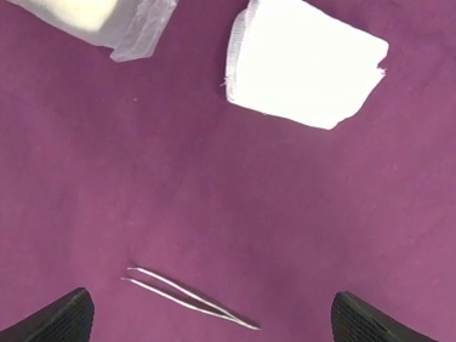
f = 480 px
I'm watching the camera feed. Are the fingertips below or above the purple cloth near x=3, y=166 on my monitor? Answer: below
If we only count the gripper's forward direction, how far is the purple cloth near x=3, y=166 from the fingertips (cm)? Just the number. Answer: 11.5
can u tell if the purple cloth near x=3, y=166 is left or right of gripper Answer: left
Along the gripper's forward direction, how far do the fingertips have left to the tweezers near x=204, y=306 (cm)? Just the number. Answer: 8.8
